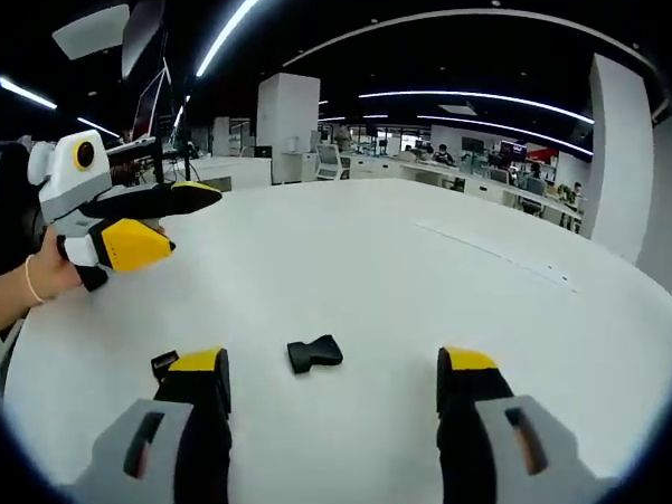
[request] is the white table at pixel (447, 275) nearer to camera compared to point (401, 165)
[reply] Yes.
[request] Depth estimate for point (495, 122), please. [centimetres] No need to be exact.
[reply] 379 centimetres.
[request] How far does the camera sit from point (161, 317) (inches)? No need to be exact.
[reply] 6 inches.
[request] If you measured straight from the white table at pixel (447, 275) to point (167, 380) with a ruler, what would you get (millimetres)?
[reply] 249 millimetres.
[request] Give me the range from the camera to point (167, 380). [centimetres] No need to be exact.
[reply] 7 centimetres.
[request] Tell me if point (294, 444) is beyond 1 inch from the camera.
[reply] Yes.
